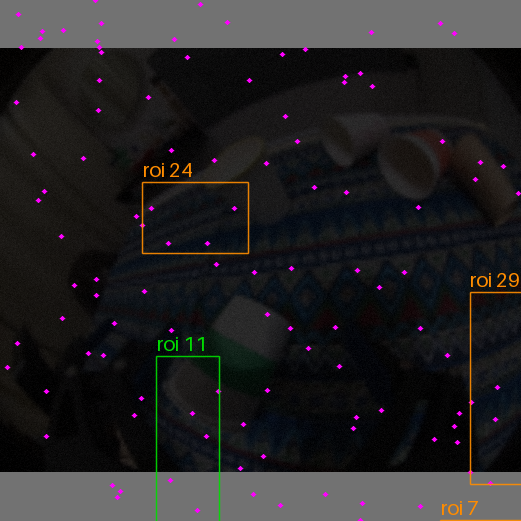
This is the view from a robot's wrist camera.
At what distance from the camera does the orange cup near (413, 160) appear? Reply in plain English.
Roughly 13.6 centimetres.

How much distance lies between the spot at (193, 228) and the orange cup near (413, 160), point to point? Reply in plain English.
I'd say 33.2 centimetres.

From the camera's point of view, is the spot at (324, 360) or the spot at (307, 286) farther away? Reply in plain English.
the spot at (307, 286)

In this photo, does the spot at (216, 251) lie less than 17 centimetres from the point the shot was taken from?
No.

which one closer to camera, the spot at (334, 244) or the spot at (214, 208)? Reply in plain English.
The nearer one is the spot at (334, 244).

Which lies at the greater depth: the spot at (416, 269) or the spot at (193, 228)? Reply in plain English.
The spot at (193, 228) is deeper.

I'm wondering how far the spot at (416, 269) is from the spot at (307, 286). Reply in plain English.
Approximately 10.3 centimetres.

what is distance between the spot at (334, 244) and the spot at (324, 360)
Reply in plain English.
Close to 10.8 centimetres.

